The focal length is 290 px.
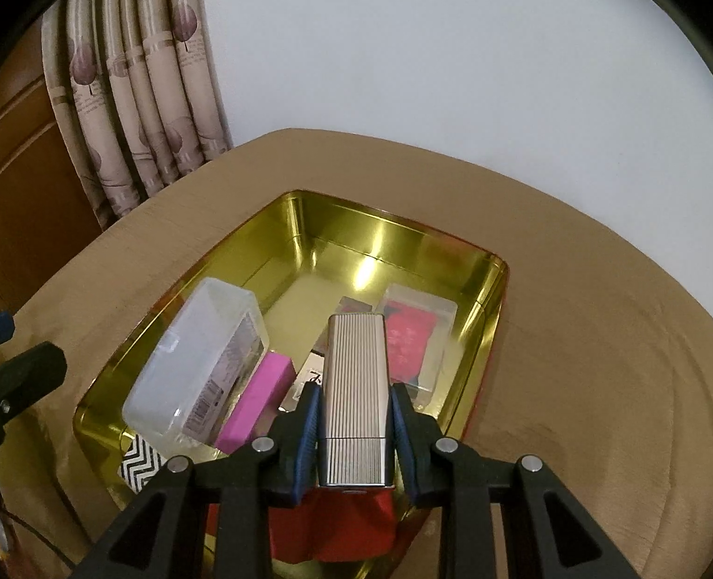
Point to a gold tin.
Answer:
(307, 224)

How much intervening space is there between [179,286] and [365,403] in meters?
0.17

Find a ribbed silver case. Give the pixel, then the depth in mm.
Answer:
(356, 393), 104 mm

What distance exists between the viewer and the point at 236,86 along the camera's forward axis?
55.5 centimetres

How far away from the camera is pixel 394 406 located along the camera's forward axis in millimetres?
99

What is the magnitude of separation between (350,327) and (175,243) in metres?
0.36

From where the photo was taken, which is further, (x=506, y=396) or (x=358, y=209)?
(x=358, y=209)

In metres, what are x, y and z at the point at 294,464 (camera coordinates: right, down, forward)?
(-0.017, 0.049, 0.068)

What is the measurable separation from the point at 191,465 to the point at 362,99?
1.820 ft

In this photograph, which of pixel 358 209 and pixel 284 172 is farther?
pixel 284 172

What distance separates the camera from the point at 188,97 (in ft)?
1.74

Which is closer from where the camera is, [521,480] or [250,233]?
[521,480]

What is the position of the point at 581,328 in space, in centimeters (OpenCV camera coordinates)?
(21.6, 3.5, 20.8)

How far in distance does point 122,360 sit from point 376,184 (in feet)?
1.20

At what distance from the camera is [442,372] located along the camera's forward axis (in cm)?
20.0

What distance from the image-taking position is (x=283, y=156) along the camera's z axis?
0.49m

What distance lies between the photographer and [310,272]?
26.6 cm

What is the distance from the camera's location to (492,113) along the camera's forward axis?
0.33 m

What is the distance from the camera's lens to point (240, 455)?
67 millimetres
